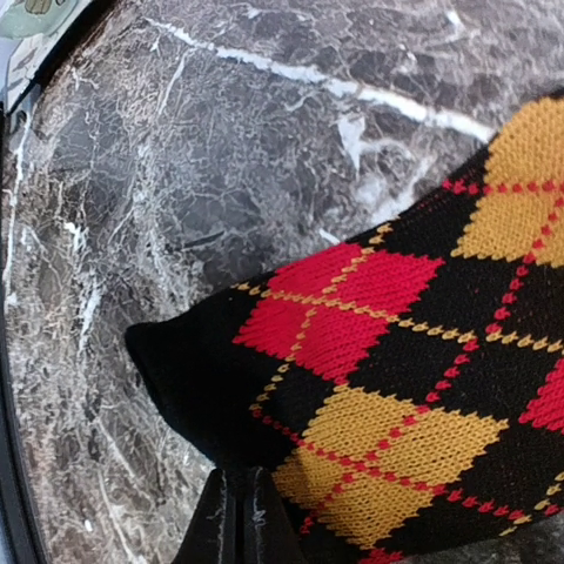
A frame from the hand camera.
- What is the separation between the fingertips and the sock seen at (427,388)? Tell me briefly.
- Roughly 5.2 centimetres.
